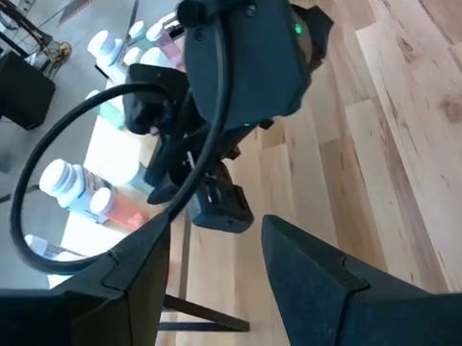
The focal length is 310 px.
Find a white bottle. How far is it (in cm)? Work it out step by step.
Location: (68, 182)
Edges: (68, 210), (86, 170)
Apparent span = √((86 − 68)² + (210 − 170)²) = 44 px
Physical span ≈ 4.8 cm
Distance = focal length × physical span ÷ apparent span = 310 × 4.8 ÷ 44 = 33.8 cm
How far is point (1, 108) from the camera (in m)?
2.88
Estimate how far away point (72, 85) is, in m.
3.18
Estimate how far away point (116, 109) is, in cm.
45.3
